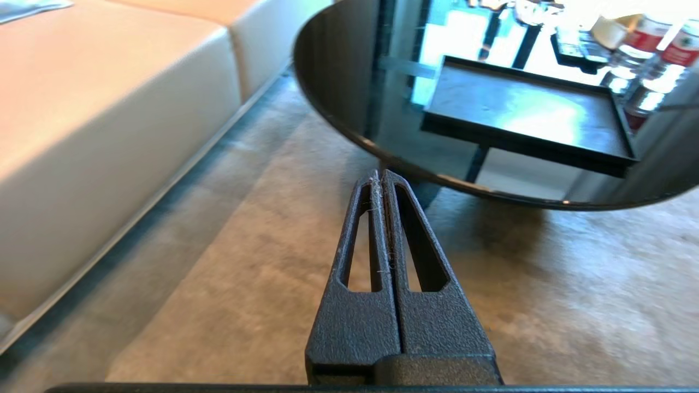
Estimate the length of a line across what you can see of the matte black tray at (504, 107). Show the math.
True size ≈ 35.0 cm
Opposite edges: (434, 91), (628, 136)
Size in the image = √((628 - 434)² + (136 - 91)²) = 199 px
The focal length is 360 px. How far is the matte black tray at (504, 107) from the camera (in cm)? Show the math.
Depth = focal length · true size / size in the image = 360 · 35.0 / 199 = 63.3 cm
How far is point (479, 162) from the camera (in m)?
0.574
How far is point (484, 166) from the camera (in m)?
0.569
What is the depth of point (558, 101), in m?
0.696
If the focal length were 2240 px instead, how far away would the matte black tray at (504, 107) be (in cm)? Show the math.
Depth = focal length · true size / size in the image = 2240 · 35.0 / 199 = 394.0 cm
